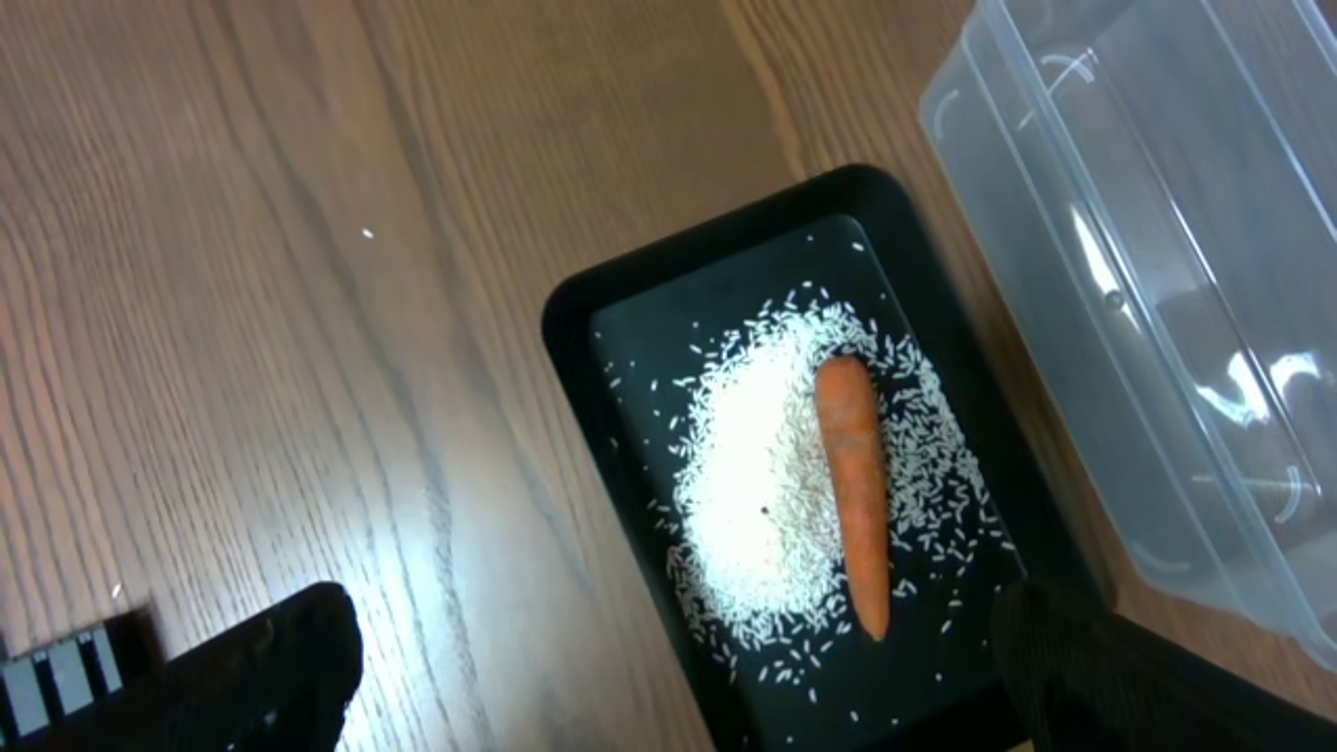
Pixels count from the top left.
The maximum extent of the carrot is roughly 14cm.
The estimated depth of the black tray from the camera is 35cm.
